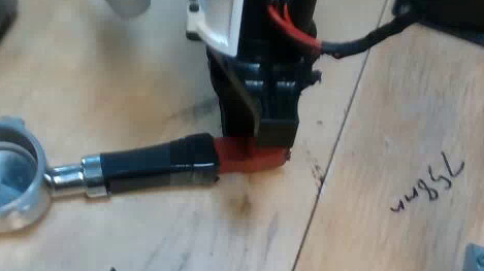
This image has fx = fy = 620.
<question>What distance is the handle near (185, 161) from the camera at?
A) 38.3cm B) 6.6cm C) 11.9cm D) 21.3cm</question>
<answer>A</answer>
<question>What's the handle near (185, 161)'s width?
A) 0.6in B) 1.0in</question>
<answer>B</answer>
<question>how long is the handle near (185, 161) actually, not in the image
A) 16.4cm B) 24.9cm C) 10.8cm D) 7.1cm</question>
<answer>D</answer>
